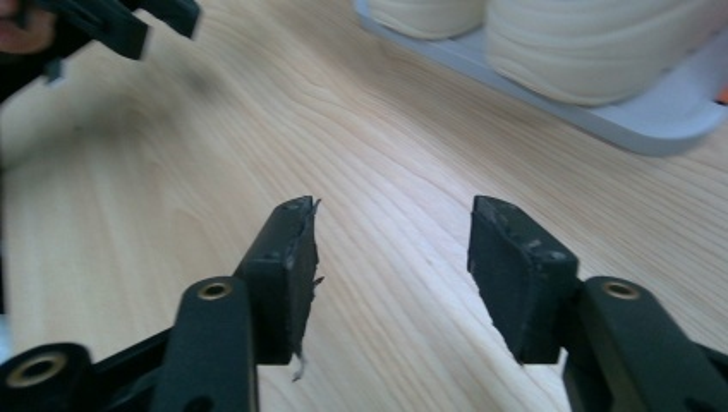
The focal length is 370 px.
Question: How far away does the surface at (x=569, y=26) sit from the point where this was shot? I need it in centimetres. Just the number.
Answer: 15.0

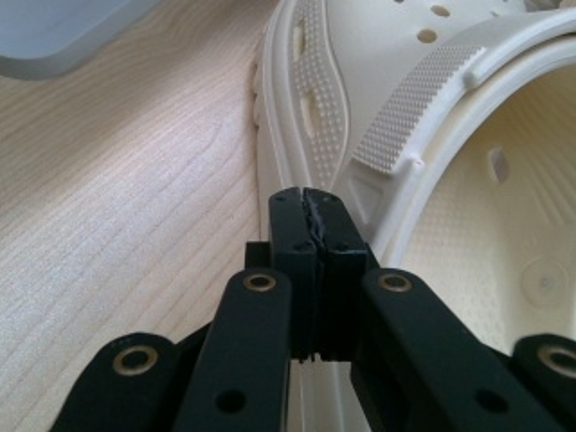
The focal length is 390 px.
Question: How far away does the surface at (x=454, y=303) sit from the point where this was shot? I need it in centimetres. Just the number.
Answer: 17.4

